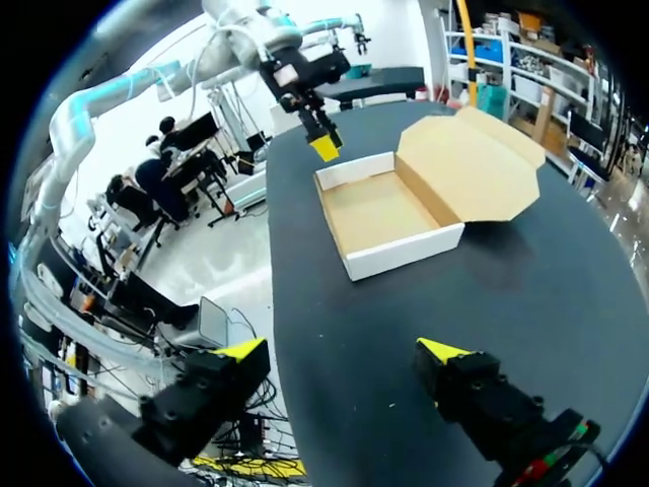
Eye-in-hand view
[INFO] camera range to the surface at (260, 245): 1445 mm.
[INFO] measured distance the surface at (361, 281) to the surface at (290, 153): 448 mm.
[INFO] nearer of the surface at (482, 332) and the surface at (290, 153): The surface at (482, 332).
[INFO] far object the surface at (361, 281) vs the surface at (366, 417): The surface at (361, 281).
